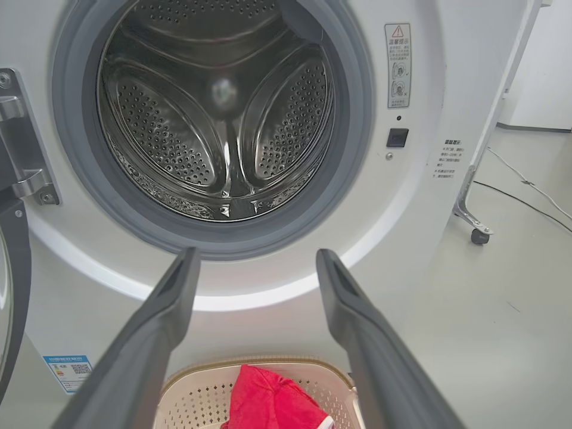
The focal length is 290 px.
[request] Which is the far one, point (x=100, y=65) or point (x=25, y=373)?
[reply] point (x=25, y=373)
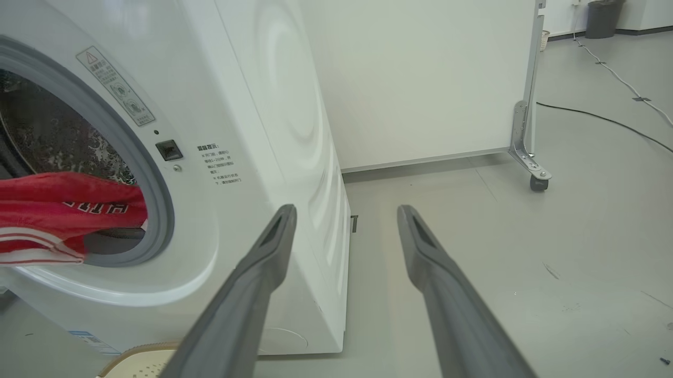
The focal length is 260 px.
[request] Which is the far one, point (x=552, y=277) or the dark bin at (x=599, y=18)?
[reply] the dark bin at (x=599, y=18)
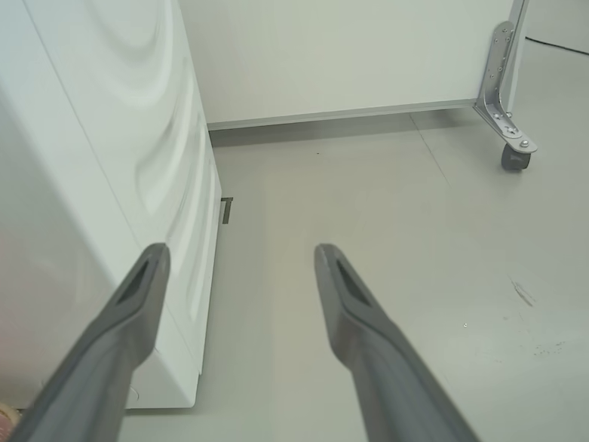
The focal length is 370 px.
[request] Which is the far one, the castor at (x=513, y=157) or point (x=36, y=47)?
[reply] the castor at (x=513, y=157)
